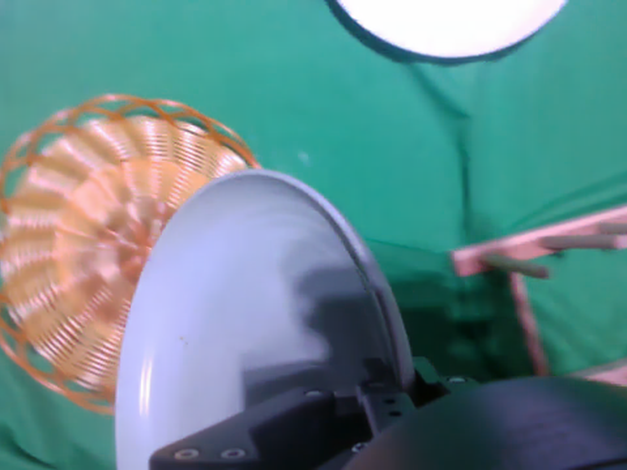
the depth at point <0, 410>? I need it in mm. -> 441 millimeters
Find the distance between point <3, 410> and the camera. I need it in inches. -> 17.4 inches
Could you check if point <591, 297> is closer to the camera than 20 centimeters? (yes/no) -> No
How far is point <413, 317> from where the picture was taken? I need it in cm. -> 45.3 centimeters
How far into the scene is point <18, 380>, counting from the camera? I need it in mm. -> 441 millimeters
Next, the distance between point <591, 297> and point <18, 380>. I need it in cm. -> 43.8 centimeters
